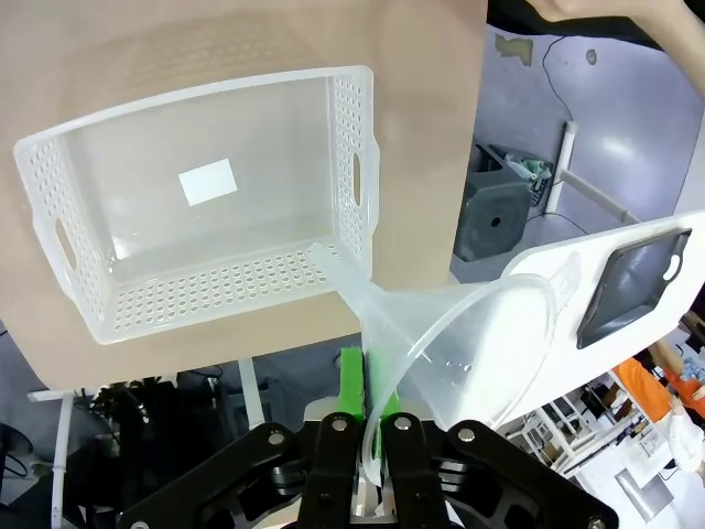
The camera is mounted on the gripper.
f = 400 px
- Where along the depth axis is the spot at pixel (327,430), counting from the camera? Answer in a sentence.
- It's about 98 mm away.
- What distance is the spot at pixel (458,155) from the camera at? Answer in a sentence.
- It's roughly 444 mm from the lens.
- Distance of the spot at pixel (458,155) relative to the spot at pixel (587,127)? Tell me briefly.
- roughly 1582 mm
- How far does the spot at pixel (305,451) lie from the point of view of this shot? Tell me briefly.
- Estimated at 97 mm.
